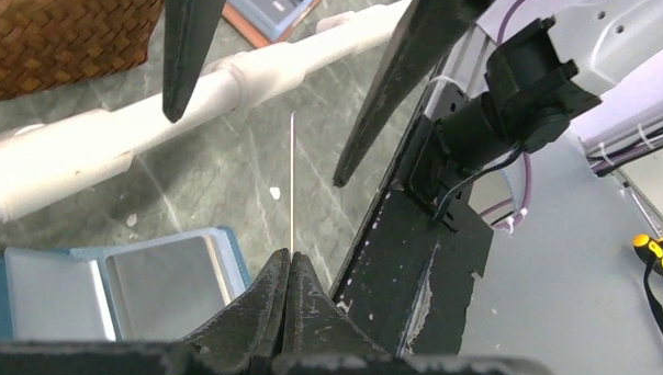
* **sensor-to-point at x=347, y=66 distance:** 46.9 cm
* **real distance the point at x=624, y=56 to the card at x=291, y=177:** 26.0 cm
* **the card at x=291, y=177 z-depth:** 36.2 cm
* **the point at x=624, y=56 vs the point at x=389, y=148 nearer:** The point at x=624, y=56
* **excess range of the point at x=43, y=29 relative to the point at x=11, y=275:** 4.3 cm
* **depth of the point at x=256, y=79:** 30.4 cm
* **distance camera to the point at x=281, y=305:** 9.8 cm
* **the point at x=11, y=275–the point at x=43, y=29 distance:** 12.3 cm
